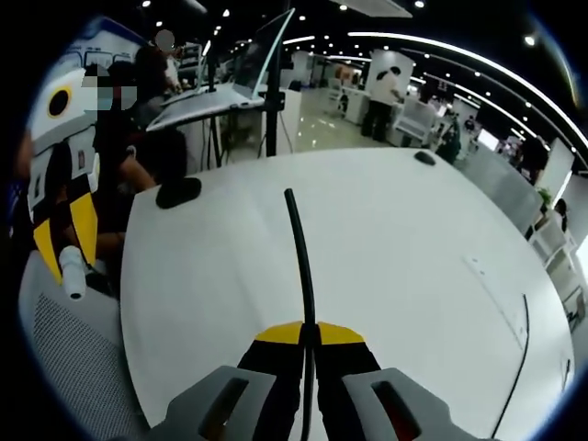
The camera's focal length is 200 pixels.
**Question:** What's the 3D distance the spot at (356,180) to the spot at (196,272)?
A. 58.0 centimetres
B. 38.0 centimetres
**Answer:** B. 38.0 centimetres

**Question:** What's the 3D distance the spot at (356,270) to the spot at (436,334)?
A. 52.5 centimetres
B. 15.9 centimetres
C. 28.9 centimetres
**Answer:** B. 15.9 centimetres

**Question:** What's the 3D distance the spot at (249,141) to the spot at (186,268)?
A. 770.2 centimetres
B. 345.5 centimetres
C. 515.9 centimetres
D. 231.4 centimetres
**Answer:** D. 231.4 centimetres

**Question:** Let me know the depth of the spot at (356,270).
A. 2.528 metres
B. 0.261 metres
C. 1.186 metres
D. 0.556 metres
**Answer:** B. 0.261 metres

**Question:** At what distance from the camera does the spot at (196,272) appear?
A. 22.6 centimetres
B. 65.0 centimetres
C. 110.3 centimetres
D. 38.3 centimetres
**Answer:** A. 22.6 centimetres

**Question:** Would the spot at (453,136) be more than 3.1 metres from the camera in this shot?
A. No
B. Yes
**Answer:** A. No

